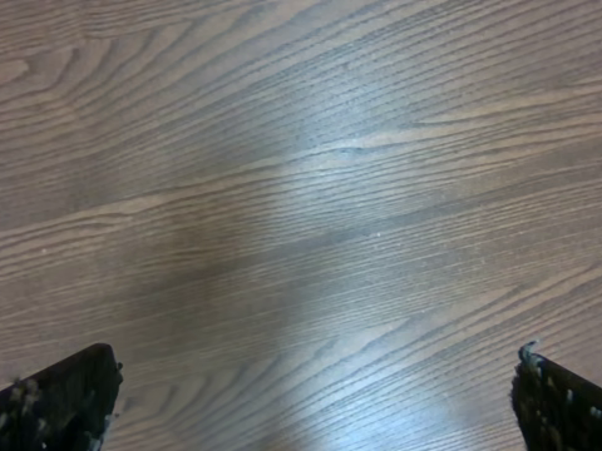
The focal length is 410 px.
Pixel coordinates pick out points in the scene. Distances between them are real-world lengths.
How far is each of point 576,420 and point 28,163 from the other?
38.1 cm

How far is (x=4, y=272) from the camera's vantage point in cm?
33.9

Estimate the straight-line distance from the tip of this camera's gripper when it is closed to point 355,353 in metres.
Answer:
0.279

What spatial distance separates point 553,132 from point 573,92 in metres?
0.039

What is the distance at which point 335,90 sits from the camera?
1.096 ft

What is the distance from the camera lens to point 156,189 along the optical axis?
0.337m

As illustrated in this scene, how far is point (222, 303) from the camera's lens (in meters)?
0.349

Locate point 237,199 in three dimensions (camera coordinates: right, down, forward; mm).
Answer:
(-52, -21, 340)

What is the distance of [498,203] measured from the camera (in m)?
0.349

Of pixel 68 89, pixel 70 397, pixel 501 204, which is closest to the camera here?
pixel 70 397

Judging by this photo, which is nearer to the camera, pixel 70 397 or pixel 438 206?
pixel 70 397

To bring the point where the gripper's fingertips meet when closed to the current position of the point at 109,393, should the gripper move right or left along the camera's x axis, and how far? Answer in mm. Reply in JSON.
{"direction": "left", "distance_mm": 47}

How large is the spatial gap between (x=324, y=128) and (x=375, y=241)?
105 mm

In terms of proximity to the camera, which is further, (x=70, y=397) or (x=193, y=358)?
(x=193, y=358)

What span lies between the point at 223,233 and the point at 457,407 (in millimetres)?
266

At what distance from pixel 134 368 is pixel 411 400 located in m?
0.245

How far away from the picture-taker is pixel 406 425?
14.49 inches

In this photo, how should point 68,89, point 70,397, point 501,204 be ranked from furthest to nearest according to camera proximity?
point 501,204
point 68,89
point 70,397

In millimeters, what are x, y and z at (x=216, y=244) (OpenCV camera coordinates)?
(-70, 16, 343)

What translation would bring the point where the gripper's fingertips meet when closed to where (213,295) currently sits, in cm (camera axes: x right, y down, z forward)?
(-7.7, 2.5, 25.2)

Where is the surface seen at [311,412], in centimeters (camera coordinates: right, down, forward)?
(1.0, 16.7, 36.2)

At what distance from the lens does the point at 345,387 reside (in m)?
0.362

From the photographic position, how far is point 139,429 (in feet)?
1.171

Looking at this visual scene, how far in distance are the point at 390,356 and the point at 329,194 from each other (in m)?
0.155

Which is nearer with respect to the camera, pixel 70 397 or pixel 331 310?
pixel 70 397

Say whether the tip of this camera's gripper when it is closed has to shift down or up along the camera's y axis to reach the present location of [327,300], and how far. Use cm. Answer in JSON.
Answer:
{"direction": "down", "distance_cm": 3.1}

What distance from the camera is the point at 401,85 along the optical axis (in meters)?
0.336
